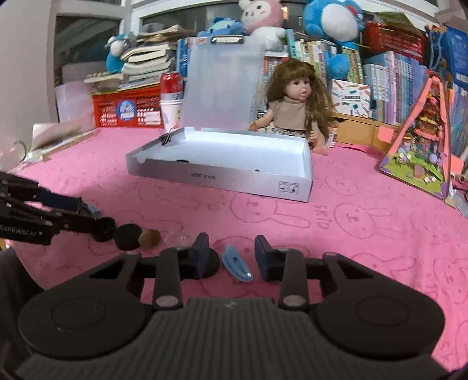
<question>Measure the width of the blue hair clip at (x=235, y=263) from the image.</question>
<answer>1.7cm</answer>
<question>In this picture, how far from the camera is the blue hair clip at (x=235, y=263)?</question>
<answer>17.9cm</answer>
